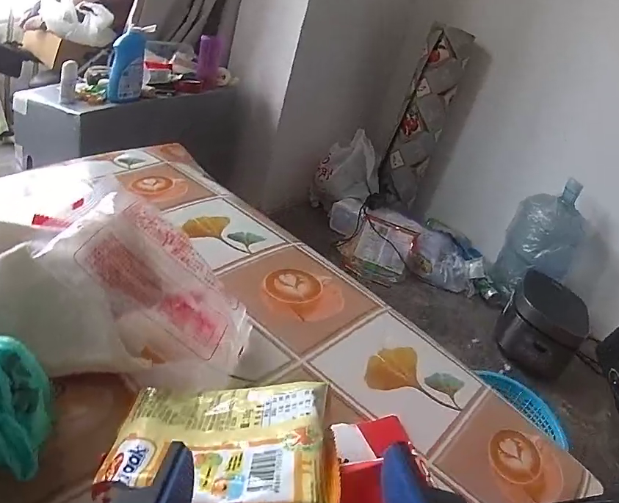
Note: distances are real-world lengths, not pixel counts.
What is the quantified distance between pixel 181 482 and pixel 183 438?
0.081 metres

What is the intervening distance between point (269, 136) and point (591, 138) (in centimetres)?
110.2

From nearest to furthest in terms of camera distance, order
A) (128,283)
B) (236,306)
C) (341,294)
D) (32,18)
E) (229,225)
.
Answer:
(128,283), (236,306), (341,294), (229,225), (32,18)

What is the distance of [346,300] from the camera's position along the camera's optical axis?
1.135 ft

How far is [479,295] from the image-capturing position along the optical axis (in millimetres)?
1432

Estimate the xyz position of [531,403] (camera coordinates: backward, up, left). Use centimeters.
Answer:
(-73.2, -26.0, -41.6)

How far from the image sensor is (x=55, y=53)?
128.7 centimetres

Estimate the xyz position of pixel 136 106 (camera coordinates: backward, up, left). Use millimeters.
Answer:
(-1016, 370, 408)

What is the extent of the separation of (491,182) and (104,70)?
1.355m

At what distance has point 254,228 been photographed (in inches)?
16.08

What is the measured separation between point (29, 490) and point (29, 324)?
8.4 centimetres

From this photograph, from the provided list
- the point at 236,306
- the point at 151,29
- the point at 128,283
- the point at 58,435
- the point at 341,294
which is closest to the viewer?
the point at 58,435

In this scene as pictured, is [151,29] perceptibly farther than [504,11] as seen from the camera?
No

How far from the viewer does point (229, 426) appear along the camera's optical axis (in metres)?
0.175

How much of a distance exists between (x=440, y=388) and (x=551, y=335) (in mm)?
954

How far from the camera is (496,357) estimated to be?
117.0cm

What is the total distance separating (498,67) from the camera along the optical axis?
1471 millimetres

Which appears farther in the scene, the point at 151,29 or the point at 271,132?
the point at 271,132

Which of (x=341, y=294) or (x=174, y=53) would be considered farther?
(x=174, y=53)

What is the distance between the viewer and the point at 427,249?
1436mm

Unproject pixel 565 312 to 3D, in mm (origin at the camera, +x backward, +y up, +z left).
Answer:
(-1114, -136, -717)

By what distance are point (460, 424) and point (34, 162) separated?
3.911 ft

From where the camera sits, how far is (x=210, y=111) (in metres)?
1.266
